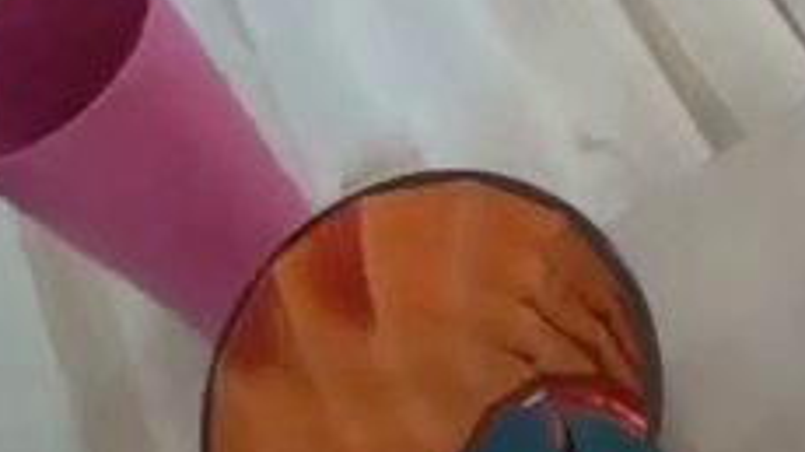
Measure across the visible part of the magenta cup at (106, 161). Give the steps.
Actual size ≈ 6.9 cm
Opposite edges: (56, 232), (195, 39)
Size in the image = √((195 − 56)² + (232 − 39)²) = 238 px
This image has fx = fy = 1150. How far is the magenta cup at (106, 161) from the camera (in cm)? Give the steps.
Distance = focal length × actual size ÷ size in the image = 1150 × 6.9 ÷ 238 = 33.3 cm
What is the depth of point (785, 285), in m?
0.307
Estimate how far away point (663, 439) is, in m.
0.305
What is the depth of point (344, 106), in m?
0.437
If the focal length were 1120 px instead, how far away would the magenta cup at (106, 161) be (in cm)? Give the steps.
Distance = focal length × actual size ÷ size in the image = 1120 × 6.9 ÷ 238 = 32.5 cm
